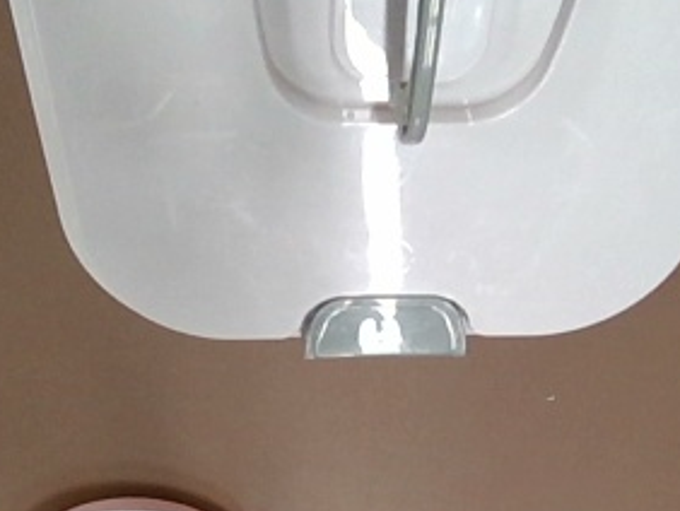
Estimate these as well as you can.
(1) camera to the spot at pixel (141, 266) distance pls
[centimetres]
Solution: About 34.4 centimetres.
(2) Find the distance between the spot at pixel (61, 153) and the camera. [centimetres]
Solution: 31.4 centimetres, roughly.
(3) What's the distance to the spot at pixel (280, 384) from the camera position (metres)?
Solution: It's 0.602 metres away.
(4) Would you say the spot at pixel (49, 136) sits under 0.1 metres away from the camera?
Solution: no
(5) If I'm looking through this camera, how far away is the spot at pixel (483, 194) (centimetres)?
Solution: The depth is 33.3 centimetres.
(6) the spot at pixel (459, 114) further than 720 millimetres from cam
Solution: no
